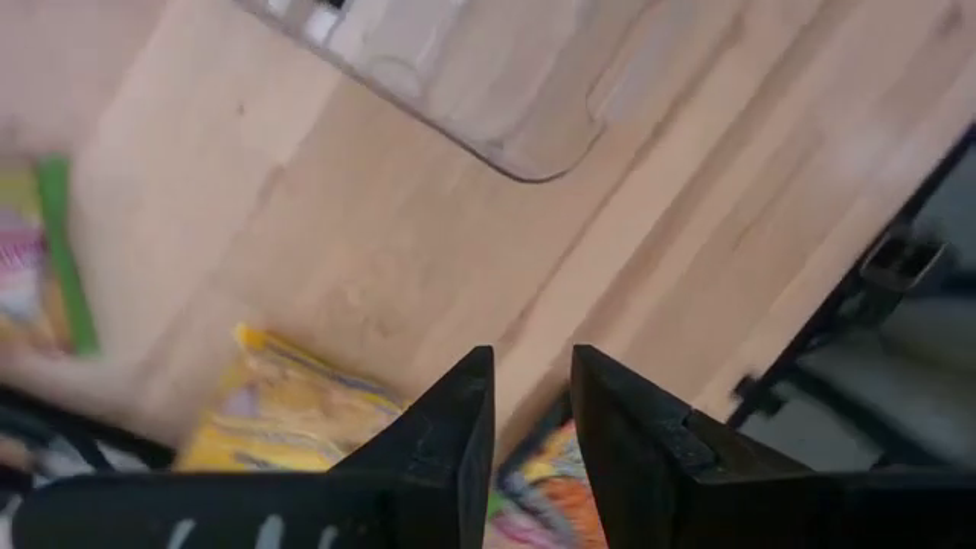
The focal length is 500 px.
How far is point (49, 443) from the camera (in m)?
0.299
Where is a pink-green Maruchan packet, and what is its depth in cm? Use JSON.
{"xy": [46, 314], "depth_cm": 27.5}
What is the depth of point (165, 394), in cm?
32.9
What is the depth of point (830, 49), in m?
0.360
